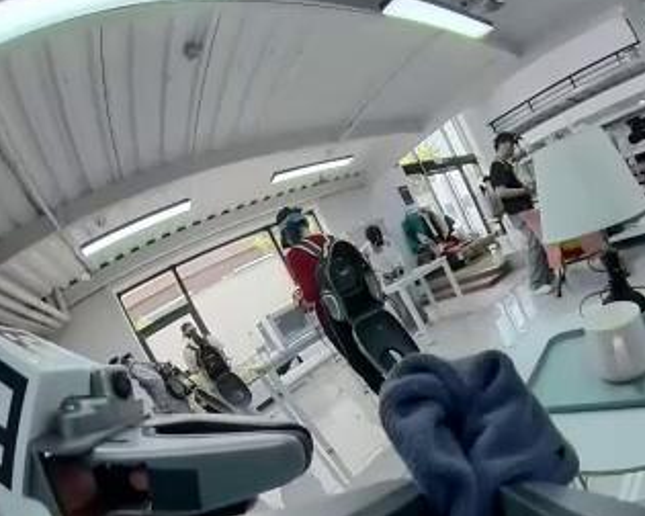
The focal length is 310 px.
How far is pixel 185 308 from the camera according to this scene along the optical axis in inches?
189.95

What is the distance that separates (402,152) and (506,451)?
4940 millimetres

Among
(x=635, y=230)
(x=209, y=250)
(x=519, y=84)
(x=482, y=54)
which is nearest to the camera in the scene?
(x=635, y=230)

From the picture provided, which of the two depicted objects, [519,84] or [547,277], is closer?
[547,277]

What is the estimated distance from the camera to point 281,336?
2064 millimetres

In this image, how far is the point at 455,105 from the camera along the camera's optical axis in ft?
12.78

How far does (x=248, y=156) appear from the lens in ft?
11.95

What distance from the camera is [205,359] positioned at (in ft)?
12.75

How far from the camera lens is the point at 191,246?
5027 millimetres

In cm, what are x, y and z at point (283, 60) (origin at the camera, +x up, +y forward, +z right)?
(161.1, 259.8, -41.5)

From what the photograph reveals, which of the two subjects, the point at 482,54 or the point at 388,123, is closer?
the point at 482,54

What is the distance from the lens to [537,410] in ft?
0.26

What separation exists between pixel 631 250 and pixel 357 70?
3.33m

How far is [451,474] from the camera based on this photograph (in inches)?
2.94

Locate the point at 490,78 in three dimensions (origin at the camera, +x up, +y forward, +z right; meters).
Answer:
(2.384, 3.392, 1.860)

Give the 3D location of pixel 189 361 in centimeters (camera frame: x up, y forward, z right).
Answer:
(-127.3, 421.6, -183.3)

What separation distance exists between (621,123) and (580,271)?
5.587 ft

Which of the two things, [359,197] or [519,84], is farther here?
[359,197]

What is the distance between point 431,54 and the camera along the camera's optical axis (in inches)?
115.16

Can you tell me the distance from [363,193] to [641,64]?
4256mm

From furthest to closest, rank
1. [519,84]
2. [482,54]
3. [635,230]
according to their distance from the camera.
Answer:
[519,84] → [482,54] → [635,230]

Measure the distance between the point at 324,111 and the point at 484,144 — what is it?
90.08 inches

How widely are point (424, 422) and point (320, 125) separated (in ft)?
13.49
